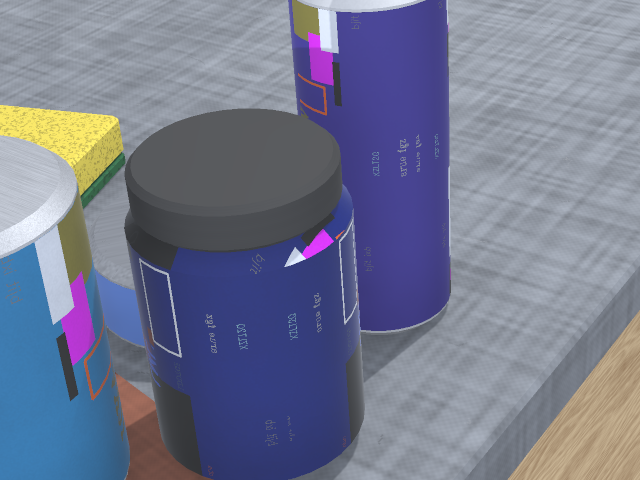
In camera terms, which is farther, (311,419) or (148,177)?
(311,419)

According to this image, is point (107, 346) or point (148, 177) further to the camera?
point (107, 346)

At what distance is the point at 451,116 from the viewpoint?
0.603 m

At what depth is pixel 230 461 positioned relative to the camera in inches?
14.98

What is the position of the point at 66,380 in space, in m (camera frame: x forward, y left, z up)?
(0.351, 0.072, -0.040)

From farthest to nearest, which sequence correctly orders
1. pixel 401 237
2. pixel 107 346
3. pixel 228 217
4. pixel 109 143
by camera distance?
pixel 109 143, pixel 401 237, pixel 107 346, pixel 228 217

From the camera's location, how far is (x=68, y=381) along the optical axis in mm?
352

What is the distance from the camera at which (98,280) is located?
0.454 meters

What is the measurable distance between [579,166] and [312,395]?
23.1cm

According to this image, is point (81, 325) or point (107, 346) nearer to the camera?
point (81, 325)

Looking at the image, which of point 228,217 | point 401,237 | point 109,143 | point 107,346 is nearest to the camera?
point 228,217

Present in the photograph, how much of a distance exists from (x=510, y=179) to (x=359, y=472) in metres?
0.196

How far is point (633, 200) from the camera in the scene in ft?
1.727

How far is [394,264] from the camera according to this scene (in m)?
0.436

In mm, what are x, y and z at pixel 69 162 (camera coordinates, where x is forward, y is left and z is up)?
(535, 109, 34)

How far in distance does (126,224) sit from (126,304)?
0.083 metres

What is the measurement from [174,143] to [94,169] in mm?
194

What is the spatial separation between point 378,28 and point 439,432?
13.4cm

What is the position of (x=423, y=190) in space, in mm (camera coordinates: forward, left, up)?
(426, -36, 17)

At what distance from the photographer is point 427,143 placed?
0.417 metres

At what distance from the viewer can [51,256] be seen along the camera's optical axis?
332mm

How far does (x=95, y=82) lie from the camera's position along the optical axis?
664mm

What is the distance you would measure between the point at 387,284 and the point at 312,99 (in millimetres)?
74
